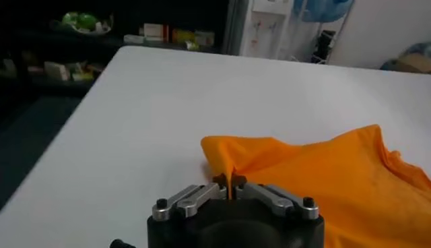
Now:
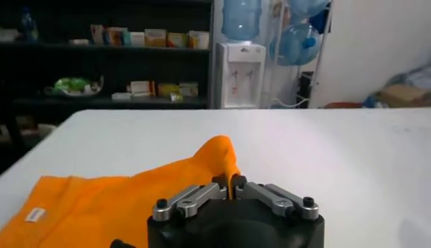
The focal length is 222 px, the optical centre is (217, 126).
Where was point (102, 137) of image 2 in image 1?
[159, 74]
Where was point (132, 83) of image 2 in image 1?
[145, 25]
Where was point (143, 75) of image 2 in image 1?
[157, 18]
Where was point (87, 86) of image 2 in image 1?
[97, 24]
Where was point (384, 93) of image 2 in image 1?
[401, 62]
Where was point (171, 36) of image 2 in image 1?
out of view
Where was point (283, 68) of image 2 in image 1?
[305, 25]
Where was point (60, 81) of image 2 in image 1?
[68, 14]
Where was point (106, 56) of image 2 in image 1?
out of view
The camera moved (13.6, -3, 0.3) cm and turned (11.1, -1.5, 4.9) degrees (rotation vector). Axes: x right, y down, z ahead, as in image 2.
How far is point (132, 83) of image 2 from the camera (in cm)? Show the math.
In image 1: (145, 25)
Lens distortion: small
Corrected for the turn = (145, 25) rotated by (-11.1, 1.5, -4.9) degrees = (150, 79)
Shift in x = 150 - 132 = 18 px
Pixels from centre = 150 - 217 = -67 px
Depth = (focal length * move right - pixels from centre * move ahead) / shift = (222 * 13.6 - (-67) * 0.3) / 18 = (3019.2 - (-20.1)) / 18 = 3039.3 / 18 = 168.9 cm
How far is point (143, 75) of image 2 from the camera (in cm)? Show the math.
In image 1: (157, 18)
Lens distortion: small
Corrected for the turn = (157, 18) rotated by (-11.1, 1.5, -4.9) degrees = (160, 72)
Shift in x = 160 - 143 = 17 px
Pixels from centre = 160 - 217 = -57 px
Depth = (focal length * move right - pixels from centre * move ahead) / shift = (222 * 13.6 - (-57) * 0.3) / 17 = (3019.2 - (-17.1)) / 17 = 3036.3 / 17 = 178.6 cm
